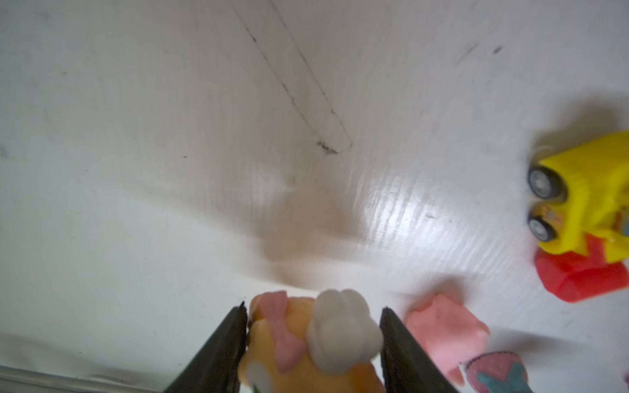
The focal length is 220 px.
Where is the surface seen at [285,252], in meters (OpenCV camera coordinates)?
(-0.016, 0.030, 0.123)

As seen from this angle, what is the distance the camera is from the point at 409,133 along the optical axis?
0.290 feet

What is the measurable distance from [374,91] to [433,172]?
0.042 metres

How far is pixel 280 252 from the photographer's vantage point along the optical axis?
0.123m

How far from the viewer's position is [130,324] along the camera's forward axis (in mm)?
164

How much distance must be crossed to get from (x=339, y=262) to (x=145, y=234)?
0.358ft

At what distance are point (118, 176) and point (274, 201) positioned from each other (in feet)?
0.249

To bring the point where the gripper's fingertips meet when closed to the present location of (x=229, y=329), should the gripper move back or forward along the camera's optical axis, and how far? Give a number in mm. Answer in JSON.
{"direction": "back", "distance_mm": 20}

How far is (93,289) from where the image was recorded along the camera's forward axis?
0.147m

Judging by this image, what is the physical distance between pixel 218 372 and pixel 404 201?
3.60 inches

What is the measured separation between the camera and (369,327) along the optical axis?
0.253 ft

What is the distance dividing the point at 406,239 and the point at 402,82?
0.070m

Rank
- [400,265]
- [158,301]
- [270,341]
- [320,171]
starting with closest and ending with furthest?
1. [270,341]
2. [320,171]
3. [400,265]
4. [158,301]

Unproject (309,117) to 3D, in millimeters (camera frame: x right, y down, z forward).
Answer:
(-2, -30, 89)

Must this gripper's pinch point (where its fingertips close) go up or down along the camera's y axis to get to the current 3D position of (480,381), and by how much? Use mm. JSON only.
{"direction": "down", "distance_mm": 68}

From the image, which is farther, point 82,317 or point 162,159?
point 82,317

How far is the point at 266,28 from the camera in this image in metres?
0.077

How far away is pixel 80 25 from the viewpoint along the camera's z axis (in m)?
0.080

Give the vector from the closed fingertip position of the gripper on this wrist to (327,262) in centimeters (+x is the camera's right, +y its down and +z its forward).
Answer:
(0.8, -1.5, 2.9)

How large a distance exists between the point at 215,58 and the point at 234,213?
6.4 cm

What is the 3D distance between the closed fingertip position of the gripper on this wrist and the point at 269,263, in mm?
43

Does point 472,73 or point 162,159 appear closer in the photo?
point 472,73

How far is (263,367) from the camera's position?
73mm

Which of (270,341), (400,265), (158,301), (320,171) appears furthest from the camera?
(158,301)

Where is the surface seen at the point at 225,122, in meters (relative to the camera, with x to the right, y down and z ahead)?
(-0.037, -0.029, 0.092)

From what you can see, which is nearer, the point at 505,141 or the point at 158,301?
the point at 505,141

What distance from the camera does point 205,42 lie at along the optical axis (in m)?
0.080
